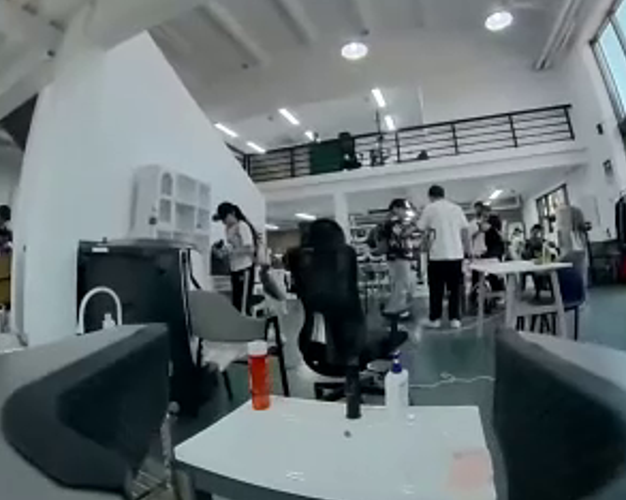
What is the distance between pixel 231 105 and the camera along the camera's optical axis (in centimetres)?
726.5

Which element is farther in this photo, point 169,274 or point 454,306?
point 454,306

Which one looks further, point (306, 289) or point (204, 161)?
point (204, 161)

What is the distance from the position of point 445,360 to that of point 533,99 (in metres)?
5.998

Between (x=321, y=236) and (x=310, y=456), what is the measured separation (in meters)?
1.054

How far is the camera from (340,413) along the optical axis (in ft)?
3.085

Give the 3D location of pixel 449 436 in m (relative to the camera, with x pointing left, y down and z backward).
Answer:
(-0.326, 0.474, -0.742)

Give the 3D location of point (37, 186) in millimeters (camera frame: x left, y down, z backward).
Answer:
(1543, -270, -1475)

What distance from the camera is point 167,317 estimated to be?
67.95 inches

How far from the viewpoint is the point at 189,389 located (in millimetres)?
1863

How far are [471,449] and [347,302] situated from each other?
3.215 ft

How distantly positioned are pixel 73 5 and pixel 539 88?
7.677 m

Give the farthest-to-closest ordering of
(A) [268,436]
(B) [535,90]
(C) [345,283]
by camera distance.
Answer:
(B) [535,90]
(C) [345,283]
(A) [268,436]

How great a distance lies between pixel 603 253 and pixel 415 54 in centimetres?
540.1

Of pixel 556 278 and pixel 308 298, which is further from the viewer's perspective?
pixel 556 278

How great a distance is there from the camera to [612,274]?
4.266 m

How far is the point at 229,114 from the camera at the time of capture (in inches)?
288.12

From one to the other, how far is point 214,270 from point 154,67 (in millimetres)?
2455

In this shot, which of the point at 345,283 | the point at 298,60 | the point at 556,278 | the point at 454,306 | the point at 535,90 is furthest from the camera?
the point at 298,60

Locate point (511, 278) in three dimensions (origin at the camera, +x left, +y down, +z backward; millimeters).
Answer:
(-1367, 250, -2066)

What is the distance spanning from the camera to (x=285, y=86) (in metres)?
6.804

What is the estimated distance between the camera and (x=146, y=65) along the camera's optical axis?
285.6 centimetres

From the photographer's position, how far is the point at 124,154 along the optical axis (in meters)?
2.732
